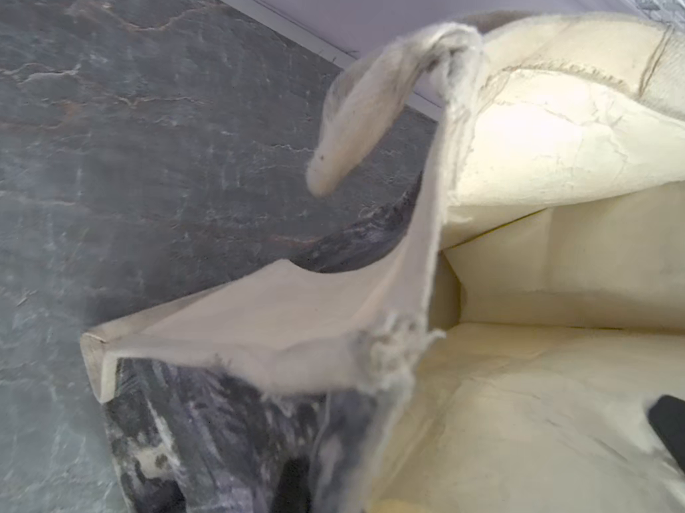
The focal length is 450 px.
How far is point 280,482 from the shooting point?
88 millimetres

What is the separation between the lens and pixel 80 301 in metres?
0.310

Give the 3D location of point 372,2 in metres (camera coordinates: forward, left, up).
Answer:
(0.433, -0.028, 0.234)

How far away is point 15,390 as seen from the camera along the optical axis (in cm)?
28.2

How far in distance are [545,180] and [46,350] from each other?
0.333 meters

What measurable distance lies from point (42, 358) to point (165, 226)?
0.122 meters

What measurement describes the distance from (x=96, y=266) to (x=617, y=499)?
1.114ft

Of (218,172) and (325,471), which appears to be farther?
(218,172)

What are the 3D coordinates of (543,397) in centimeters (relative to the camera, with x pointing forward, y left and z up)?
(27.4, -11.4, -7.5)

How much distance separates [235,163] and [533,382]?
278 mm

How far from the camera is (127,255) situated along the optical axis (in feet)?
1.087

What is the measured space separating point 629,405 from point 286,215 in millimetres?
278

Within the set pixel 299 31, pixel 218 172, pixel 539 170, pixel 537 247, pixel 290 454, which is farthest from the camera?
pixel 299 31

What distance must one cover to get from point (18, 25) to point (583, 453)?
0.456 meters

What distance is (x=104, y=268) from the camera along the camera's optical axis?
0.322 meters

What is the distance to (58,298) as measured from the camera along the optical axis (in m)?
0.303

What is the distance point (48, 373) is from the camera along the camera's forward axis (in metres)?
0.293

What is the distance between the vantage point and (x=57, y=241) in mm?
307

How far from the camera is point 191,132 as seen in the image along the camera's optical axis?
0.373 metres

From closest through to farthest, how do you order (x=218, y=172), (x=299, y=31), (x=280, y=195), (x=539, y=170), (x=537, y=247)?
(x=539, y=170) < (x=537, y=247) < (x=218, y=172) < (x=280, y=195) < (x=299, y=31)

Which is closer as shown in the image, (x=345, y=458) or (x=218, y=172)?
(x=345, y=458)

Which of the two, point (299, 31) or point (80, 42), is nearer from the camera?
point (80, 42)

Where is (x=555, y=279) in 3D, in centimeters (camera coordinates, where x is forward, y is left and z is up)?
(32.6, -14.6, -1.4)
